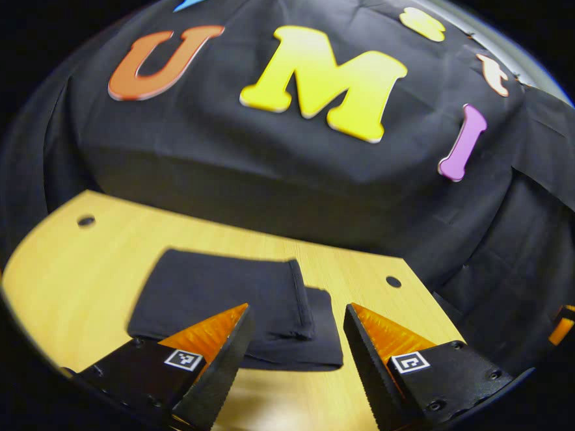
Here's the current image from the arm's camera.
Measured from the camera, the closer of point 304,245 and point 371,194 is point 371,194.
From where the picture was taken, point 386,158 is about 44.2 cm away.
Point 389,234 appears at a camera distance of 56.8 cm.
From where the picture was taken, point 382,339 is about 7.8 cm away.
From the lens, point 319,137 is about 42.8 cm away.
From where the picture was taken, point 470,149 is about 39.7 cm away.
The distance from point 371,194 to point 319,137 is 20.6 cm.
